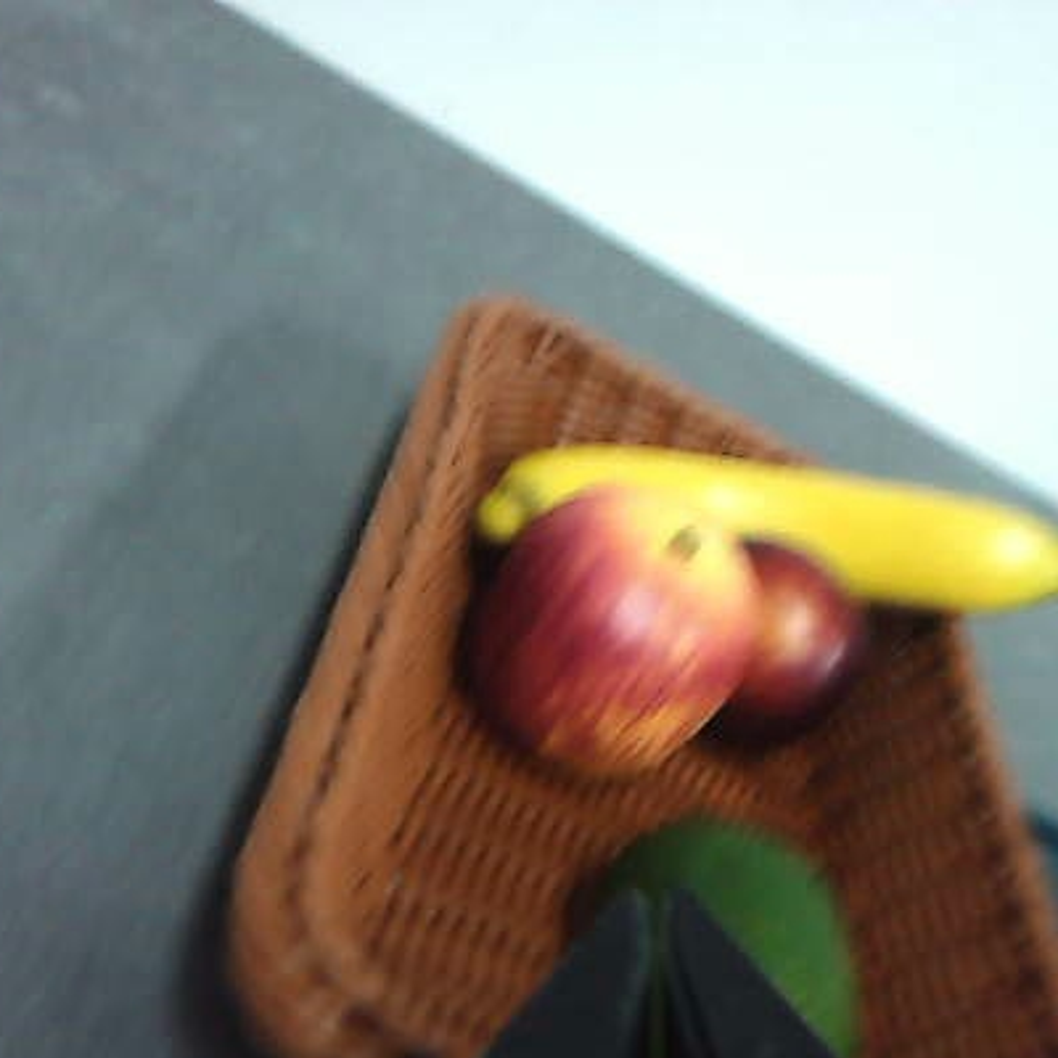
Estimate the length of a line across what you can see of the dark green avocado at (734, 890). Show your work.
Real size ≈ 5.4 cm
Edge pixels: (656, 833), (859, 982)
Size in pixels = sqrt((859 - 656)^2 + (982 - 833)^2) = 252 px
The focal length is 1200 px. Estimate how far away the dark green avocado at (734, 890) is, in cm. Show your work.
Depth = focal length * real size / size in pixels = 1200 * 5.4 / 252 = 25.7 cm
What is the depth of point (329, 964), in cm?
18.7
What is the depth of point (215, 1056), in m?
0.226
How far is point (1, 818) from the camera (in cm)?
23.7
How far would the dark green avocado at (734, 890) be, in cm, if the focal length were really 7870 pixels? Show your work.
Depth = focal length * real size / size in pixels = 7870 * 5.4 / 252 = 168.6 cm
